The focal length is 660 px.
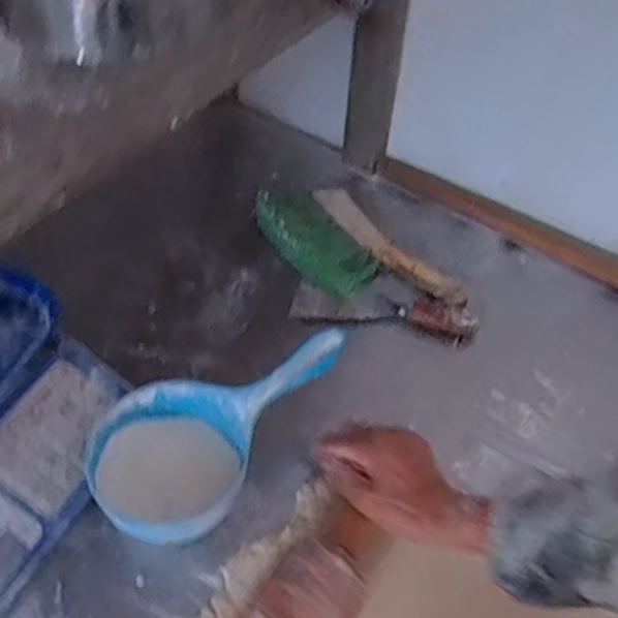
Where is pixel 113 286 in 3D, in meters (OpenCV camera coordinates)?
(-0.212, -0.024, 0.711)

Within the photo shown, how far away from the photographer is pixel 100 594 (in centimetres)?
54.0

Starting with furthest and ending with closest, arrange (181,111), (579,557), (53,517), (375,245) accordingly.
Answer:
(375,245)
(53,517)
(181,111)
(579,557)

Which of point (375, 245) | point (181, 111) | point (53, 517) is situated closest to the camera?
point (181, 111)

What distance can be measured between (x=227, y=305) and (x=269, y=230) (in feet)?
0.381

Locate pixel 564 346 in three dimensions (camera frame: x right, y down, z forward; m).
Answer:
(0.278, 0.041, 0.714)

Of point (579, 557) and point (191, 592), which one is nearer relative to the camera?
point (579, 557)

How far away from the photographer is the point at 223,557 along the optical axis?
562 mm

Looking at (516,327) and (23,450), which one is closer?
(23,450)

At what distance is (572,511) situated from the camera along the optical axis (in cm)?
44.6

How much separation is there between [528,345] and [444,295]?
106 millimetres

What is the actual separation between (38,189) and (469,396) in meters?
0.460

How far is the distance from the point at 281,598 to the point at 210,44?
40.4cm

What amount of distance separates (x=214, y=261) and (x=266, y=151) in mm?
214

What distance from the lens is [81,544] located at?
1.851 ft

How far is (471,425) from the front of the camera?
25.94 inches

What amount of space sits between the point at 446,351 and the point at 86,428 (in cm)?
37.6

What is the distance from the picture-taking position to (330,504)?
1.941 feet

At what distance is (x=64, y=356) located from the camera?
600 millimetres

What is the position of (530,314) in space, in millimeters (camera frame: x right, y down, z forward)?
(245, 6, 726)

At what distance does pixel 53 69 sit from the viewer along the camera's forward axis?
0.418 metres

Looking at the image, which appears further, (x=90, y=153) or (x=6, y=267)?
(x=6, y=267)

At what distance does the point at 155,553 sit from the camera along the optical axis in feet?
1.851
